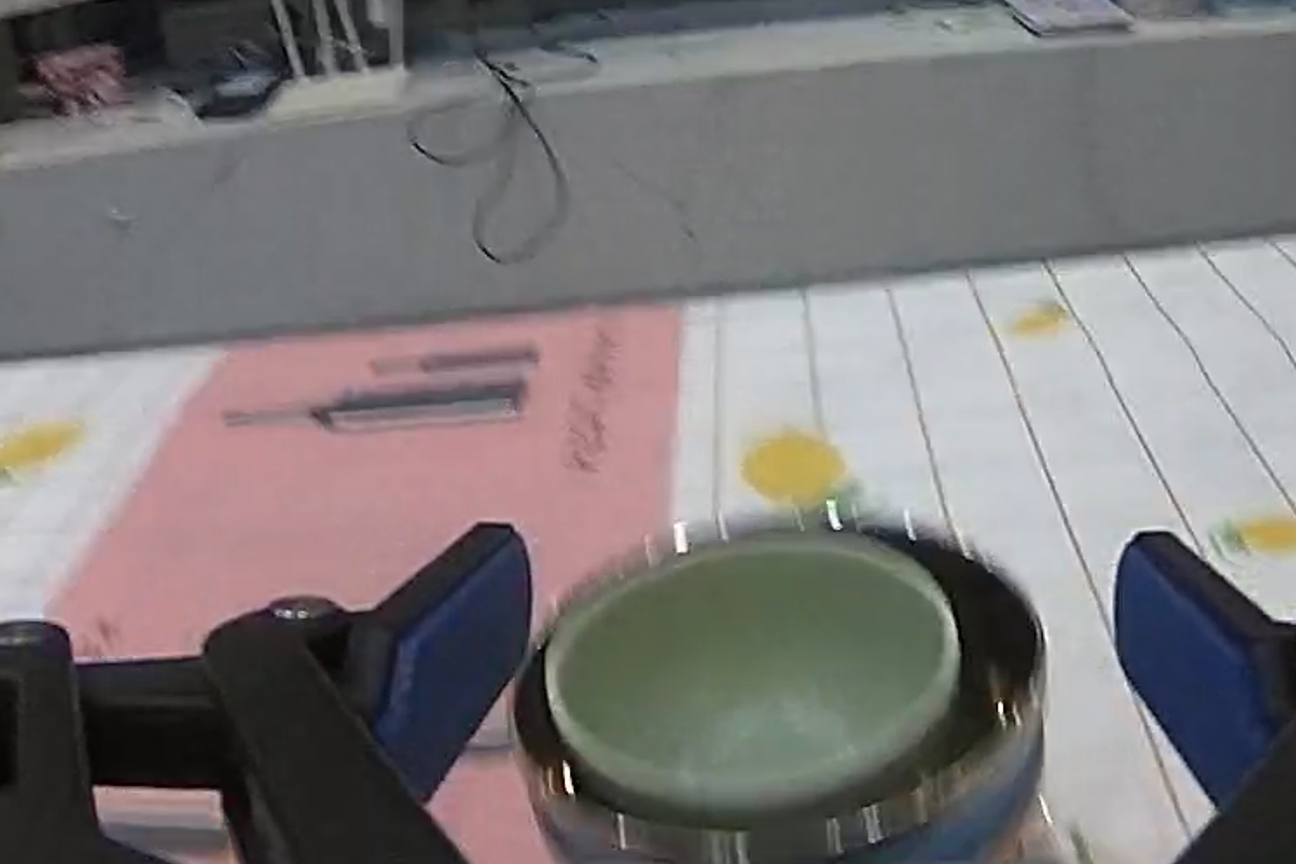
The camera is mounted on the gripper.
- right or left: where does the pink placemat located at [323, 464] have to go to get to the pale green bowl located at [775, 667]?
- right
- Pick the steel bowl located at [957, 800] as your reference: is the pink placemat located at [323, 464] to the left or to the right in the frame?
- left
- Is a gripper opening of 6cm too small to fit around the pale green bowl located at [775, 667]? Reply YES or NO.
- YES
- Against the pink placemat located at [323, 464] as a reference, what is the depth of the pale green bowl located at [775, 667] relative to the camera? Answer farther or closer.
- closer
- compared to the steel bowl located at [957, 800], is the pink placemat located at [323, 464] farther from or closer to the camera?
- farther
